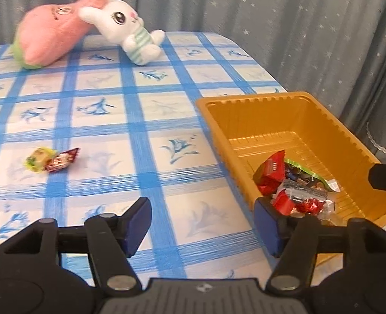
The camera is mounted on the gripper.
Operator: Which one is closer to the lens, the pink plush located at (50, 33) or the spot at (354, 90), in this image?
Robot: The pink plush located at (50, 33).
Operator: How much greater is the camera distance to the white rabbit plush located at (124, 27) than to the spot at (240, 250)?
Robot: 0.203 meters.
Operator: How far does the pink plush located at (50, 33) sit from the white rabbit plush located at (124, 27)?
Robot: 0.152 meters.
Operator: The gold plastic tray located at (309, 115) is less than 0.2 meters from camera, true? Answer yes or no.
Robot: No.
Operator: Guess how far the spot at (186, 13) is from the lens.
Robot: 0.767 meters.
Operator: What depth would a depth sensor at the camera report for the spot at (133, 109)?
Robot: 0.449 meters.
